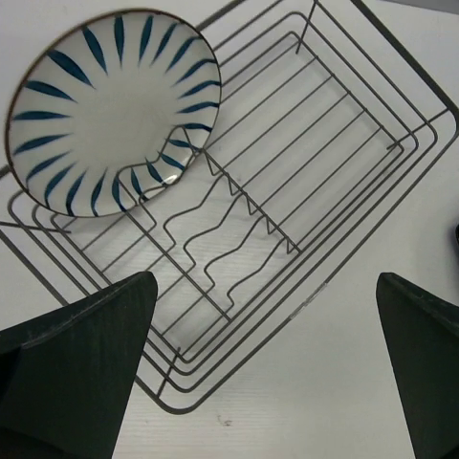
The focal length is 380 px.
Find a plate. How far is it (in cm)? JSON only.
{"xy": [98, 105], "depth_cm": 30.4}
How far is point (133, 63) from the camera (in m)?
0.298
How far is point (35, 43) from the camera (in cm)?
42.8
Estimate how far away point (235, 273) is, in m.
0.429
